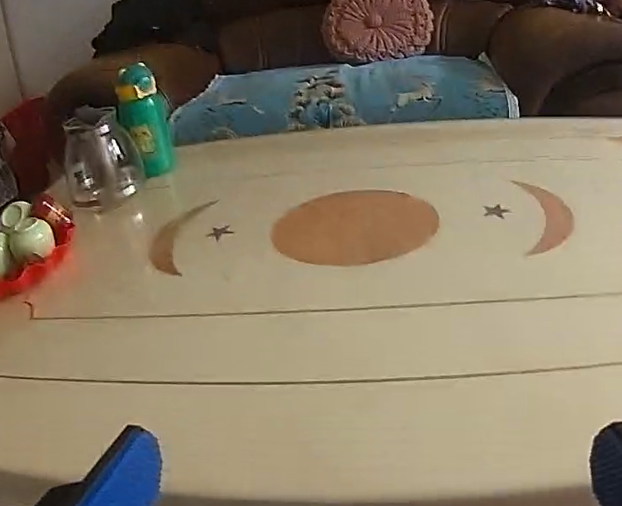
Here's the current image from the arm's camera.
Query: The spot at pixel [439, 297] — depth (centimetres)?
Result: It's about 52.2 cm away.
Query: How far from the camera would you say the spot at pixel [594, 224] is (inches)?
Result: Somewhere near 23.4 in.
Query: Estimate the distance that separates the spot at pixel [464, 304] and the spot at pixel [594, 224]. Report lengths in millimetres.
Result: That's roughly 231 mm.
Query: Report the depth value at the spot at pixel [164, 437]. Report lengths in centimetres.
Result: That's 42.0 cm.
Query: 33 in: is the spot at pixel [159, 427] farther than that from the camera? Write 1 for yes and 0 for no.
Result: 0
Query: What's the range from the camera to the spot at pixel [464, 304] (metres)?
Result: Its depth is about 0.508 m.
